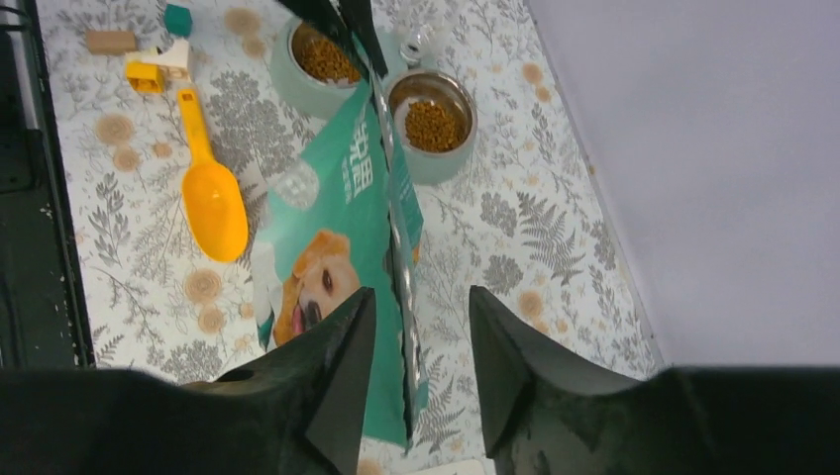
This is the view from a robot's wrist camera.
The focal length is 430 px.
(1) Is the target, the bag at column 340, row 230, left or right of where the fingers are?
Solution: left
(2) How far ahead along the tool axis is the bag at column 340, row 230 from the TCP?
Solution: 9 cm
